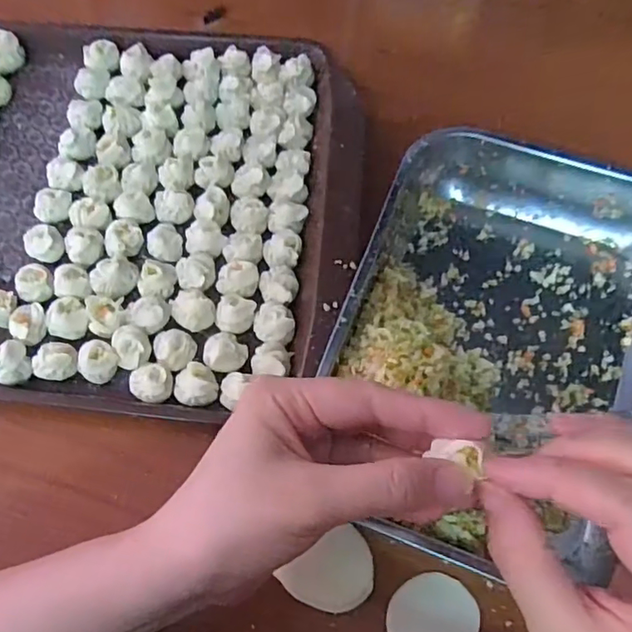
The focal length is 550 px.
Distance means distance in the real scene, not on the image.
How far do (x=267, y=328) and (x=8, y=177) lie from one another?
22.6cm

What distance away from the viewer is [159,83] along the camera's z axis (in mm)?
410

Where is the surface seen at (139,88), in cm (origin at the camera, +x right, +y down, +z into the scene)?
(-13.3, -16.6, 41.1)

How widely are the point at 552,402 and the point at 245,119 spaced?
0.909 ft

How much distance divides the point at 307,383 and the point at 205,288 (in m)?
0.14

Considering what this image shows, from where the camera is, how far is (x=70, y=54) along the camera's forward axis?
1.467 ft

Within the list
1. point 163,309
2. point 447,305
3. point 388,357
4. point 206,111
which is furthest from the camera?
point 206,111

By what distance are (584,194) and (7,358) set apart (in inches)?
14.56

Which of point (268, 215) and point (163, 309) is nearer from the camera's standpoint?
point (163, 309)

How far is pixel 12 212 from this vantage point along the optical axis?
0.37m

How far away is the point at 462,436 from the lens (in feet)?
0.71

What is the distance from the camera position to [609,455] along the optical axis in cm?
19.6

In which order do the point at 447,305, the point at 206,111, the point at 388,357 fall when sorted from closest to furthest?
the point at 388,357
the point at 447,305
the point at 206,111

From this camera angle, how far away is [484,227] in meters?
0.40

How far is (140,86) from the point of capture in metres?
0.41

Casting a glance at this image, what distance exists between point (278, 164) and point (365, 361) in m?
0.17

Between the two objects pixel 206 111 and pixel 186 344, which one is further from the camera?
pixel 206 111

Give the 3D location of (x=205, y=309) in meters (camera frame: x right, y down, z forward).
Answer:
(-0.069, -0.003, 0.331)

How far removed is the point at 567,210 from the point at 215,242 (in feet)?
0.75

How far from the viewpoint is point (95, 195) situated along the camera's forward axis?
360 millimetres

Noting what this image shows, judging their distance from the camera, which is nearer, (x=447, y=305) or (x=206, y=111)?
(x=447, y=305)

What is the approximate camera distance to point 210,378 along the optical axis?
310 mm

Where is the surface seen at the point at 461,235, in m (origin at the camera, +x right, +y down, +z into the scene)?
(0.092, -0.050, 0.393)
